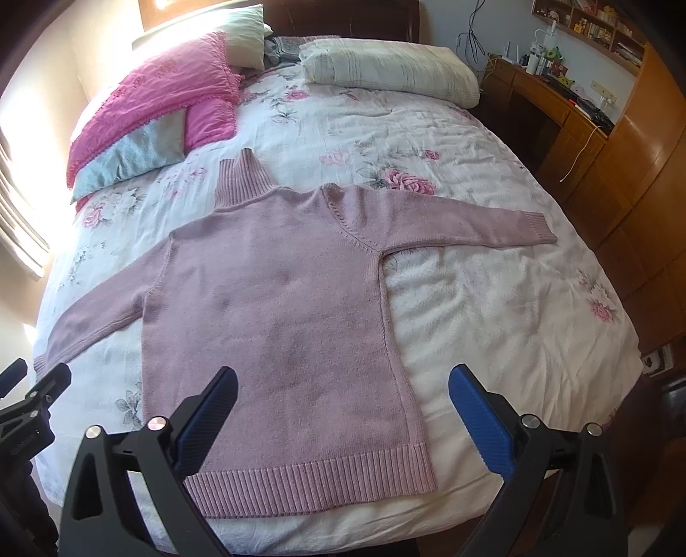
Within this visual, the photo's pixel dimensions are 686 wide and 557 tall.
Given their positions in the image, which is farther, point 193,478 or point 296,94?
point 296,94

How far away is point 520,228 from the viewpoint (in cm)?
48.7

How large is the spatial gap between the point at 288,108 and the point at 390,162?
1.324 feet

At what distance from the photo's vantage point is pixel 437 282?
1.386ft

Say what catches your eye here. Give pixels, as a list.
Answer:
- cream pillow (386, 64)

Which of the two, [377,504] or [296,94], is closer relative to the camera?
[377,504]

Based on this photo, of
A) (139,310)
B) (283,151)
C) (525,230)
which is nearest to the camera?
(139,310)

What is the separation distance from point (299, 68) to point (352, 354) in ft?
3.735

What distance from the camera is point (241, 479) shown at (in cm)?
27.5

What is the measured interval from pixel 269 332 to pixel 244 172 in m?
0.358

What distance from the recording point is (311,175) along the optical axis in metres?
0.530

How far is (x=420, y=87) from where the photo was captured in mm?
783

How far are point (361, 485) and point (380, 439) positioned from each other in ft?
0.241

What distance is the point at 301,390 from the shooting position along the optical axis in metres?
0.347

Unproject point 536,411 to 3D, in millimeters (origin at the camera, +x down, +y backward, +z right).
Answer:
(196, -308, 314)

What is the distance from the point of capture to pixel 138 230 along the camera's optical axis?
1.624 ft

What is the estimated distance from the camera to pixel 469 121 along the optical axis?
787 millimetres

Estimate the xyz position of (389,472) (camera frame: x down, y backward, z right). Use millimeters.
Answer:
(246, -291, 62)
